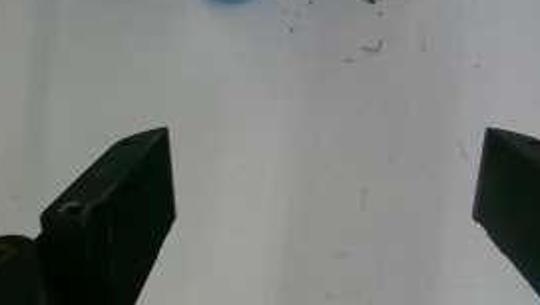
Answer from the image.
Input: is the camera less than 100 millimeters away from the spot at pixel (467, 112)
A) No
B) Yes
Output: A) No
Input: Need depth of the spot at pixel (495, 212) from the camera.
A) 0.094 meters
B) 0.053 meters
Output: A) 0.094 meters
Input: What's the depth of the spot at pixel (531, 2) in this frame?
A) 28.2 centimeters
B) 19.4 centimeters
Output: A) 28.2 centimeters
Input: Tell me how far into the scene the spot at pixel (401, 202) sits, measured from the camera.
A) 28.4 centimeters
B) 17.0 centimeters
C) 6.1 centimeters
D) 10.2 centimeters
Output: A) 28.4 centimeters
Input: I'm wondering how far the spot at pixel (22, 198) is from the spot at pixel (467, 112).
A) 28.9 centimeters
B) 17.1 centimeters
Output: A) 28.9 centimeters
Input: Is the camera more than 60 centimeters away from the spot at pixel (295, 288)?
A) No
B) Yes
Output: A) No
